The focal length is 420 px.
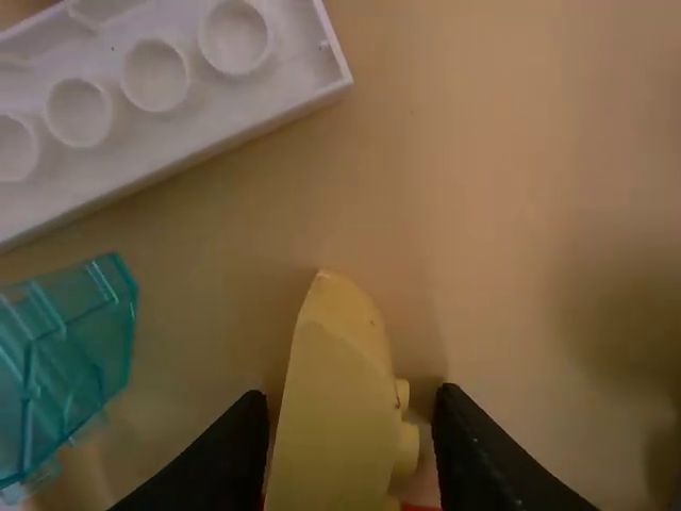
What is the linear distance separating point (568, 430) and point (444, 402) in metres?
0.039

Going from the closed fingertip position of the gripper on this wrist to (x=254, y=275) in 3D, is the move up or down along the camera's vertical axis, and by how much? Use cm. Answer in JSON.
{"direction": "up", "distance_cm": 3.1}

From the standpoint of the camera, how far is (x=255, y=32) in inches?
2.92

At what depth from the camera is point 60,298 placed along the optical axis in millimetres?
81

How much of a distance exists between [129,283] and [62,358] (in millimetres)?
22

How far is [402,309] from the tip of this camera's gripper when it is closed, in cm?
2.6

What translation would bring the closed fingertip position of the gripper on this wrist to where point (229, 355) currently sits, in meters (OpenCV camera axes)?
(-0.030, -0.011, 0.006)

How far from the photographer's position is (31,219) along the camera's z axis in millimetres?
84

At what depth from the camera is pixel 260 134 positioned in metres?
0.086

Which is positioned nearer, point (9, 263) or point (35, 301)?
point (35, 301)

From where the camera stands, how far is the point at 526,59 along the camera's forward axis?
3.28 inches

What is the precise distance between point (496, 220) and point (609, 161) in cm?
2.6

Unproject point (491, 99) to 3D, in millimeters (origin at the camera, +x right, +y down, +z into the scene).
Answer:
(29, -33, 85)

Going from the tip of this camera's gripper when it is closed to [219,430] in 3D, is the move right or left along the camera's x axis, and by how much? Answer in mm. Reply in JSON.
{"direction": "left", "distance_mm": 23}

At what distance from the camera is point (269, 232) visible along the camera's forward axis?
0.308 feet

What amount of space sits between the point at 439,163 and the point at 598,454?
0.267 ft

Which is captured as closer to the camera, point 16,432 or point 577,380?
point 16,432

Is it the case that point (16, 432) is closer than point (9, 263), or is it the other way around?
point (16, 432)

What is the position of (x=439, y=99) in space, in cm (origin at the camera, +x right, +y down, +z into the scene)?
(1.9, -3.3, 8.6)

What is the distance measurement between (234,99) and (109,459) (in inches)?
3.88

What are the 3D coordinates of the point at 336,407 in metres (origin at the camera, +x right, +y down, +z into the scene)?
(-0.002, 0.022, 0.061)

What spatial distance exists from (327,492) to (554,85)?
87mm

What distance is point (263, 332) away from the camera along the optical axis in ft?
0.326

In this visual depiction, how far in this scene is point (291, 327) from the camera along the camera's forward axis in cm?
9.9

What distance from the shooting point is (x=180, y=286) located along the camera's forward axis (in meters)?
0.098
